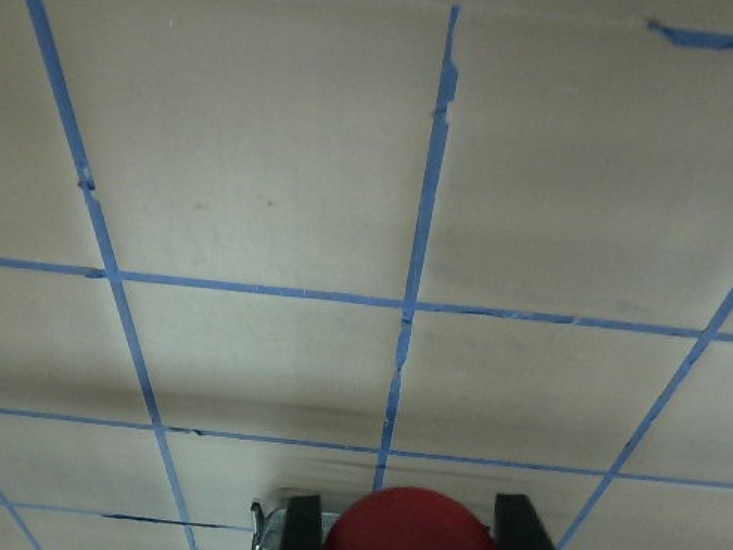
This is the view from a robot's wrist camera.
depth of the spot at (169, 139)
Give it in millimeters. 455 mm
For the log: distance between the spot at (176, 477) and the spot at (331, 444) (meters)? 0.213 m
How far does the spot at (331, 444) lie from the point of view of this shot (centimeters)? 72.8 cm
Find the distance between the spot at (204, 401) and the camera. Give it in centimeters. 68.5 cm
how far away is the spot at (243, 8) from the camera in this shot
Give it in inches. 15.3 in
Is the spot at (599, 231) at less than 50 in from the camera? yes
